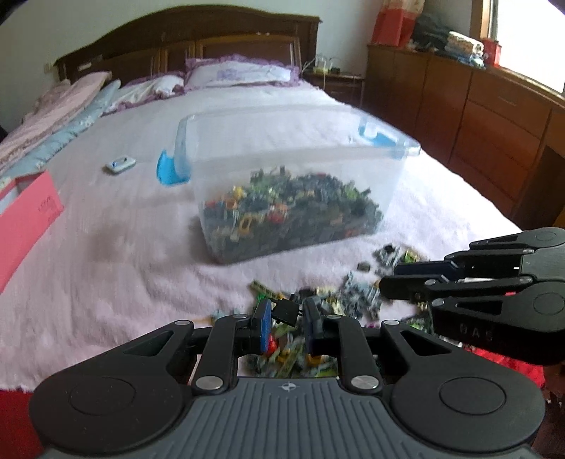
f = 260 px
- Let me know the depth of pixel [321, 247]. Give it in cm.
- 34.1 centimeters.
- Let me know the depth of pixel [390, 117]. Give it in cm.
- 175.0 centimeters.
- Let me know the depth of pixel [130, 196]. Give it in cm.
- 42.5 centimeters.
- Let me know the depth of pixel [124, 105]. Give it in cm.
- 117.8 centimeters.
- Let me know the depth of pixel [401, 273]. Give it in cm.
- 20.0 centimeters.
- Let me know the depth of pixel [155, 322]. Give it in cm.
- 24.3 centimeters.
